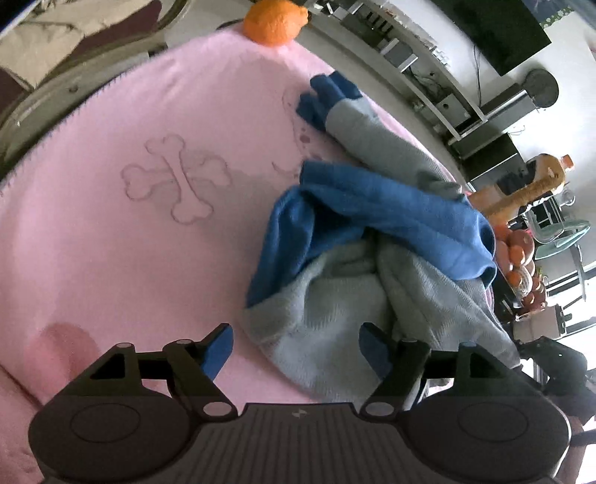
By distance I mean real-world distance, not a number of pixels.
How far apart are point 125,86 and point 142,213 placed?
149mm

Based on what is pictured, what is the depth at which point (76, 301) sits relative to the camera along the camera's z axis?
0.408ft

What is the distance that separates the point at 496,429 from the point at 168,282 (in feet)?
0.58

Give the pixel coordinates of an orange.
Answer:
(273, 20)

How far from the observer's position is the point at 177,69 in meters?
0.23

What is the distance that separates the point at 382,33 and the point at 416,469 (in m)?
2.38

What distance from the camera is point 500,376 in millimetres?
65

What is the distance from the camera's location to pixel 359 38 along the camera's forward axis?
61.65 inches

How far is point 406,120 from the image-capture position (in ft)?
5.57

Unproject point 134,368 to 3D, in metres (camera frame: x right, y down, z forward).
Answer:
(-0.052, 0.033, 0.071)

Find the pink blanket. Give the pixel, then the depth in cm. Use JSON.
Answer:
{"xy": [130, 223], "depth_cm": 16.0}

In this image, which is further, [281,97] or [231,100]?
[281,97]

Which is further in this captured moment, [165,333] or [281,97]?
[281,97]

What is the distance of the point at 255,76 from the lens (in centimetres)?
29.4

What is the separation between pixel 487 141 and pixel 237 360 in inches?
101.04

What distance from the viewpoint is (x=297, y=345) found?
0.19 metres

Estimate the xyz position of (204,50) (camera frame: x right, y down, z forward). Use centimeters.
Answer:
(-12.4, -27.4, 26.4)

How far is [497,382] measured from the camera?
0.06m

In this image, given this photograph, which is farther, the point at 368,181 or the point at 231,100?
the point at 231,100
